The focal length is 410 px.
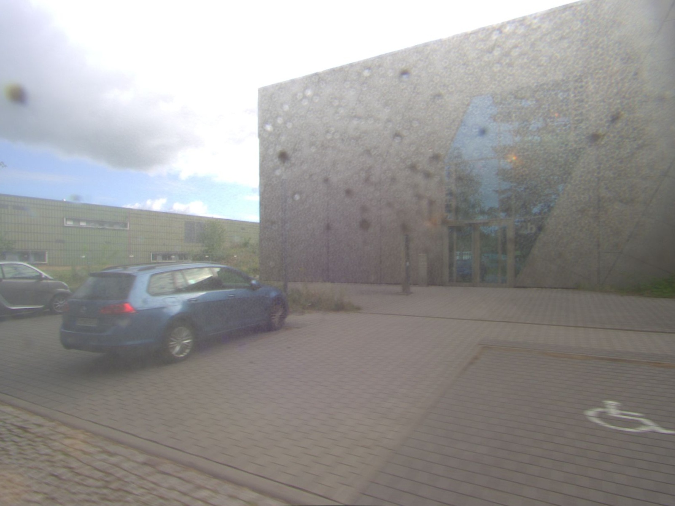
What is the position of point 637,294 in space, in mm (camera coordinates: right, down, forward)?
(9332, 1257, 13017)

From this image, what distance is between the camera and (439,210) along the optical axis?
1738 centimetres

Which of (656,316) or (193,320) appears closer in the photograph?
(193,320)

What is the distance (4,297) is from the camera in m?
10.6

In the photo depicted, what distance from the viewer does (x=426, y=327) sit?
28.4ft

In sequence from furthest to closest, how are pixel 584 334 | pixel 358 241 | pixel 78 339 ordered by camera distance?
1. pixel 358 241
2. pixel 584 334
3. pixel 78 339

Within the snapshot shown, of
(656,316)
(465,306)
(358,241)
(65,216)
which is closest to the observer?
(656,316)

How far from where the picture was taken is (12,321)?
10.4 m

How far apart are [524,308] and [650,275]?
6.23 metres

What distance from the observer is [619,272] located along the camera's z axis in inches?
565

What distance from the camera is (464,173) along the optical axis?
4051cm

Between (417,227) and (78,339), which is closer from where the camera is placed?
(78,339)

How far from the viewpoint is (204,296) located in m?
6.84

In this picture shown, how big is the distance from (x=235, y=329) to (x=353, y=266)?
12.1 metres

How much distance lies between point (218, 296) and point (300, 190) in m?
14.2

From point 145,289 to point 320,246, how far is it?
14.3 meters

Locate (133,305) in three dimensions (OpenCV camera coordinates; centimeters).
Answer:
(-287, 71, 575)

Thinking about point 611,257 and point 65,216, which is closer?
point 611,257

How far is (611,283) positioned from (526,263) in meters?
2.74

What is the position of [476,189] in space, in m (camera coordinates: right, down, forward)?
(13.95, -6.17, 42.17)

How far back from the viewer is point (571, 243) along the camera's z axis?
15.0 m

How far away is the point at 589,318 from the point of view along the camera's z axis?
9318 millimetres

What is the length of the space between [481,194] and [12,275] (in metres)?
38.9
